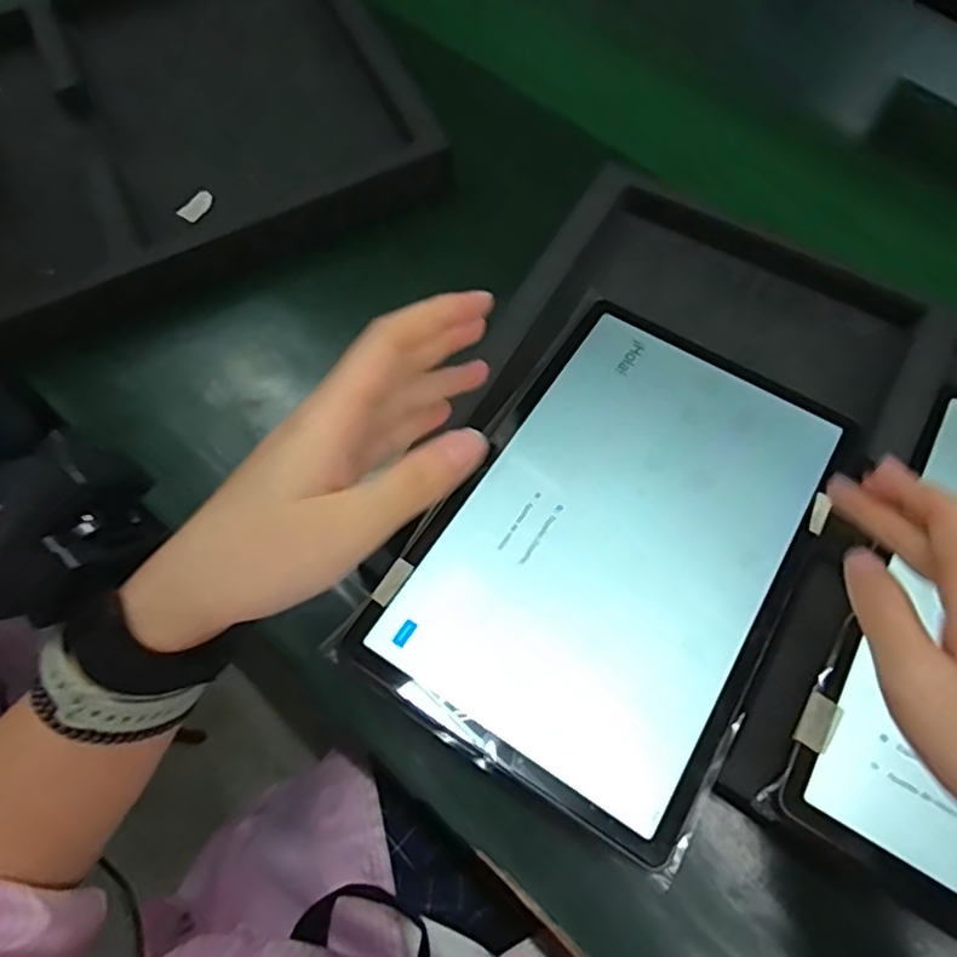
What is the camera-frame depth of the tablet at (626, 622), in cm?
34.1
